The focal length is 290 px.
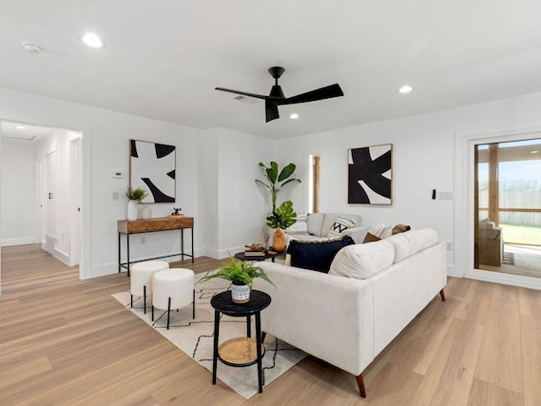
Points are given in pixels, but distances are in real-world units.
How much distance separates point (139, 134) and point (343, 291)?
4289 millimetres

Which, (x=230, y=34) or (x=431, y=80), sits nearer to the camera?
(x=230, y=34)

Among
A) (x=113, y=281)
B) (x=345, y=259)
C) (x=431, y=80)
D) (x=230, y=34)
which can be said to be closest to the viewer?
(x=345, y=259)

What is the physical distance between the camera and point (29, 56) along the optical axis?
2635mm

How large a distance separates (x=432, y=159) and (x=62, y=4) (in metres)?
4.83

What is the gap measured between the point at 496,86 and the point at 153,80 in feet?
13.2

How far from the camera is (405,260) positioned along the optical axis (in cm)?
245

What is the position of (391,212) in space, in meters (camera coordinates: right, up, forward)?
(2.07, -0.16, 5.00)

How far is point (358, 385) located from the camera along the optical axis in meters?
1.80

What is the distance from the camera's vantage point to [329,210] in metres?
5.79

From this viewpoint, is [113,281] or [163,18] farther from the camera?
[113,281]

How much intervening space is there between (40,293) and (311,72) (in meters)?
4.20

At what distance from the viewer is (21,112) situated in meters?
3.50

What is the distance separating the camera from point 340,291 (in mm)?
1782

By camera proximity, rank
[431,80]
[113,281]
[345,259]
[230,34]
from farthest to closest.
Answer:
[113,281], [431,80], [230,34], [345,259]

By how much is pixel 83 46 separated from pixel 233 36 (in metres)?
1.34

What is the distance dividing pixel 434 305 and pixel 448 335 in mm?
741

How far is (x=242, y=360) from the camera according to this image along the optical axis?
187 cm

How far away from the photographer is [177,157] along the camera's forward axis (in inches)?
208

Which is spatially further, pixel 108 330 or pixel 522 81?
pixel 522 81

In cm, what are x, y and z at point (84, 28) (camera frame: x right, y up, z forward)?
(-145, 136, 218)

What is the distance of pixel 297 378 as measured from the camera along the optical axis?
195 cm

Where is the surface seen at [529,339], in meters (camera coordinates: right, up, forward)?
(2.20, -1.17, 2.52)
